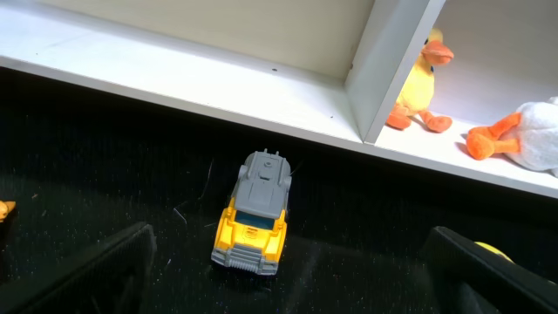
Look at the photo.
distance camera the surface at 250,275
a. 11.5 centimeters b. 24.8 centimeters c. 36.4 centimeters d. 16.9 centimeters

b. 24.8 centimeters

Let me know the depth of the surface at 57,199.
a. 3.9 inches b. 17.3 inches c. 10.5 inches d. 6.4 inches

c. 10.5 inches

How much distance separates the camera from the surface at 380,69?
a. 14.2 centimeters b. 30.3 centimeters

b. 30.3 centimeters

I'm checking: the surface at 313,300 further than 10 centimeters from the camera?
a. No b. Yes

b. Yes

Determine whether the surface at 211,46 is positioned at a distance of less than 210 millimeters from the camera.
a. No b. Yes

a. No

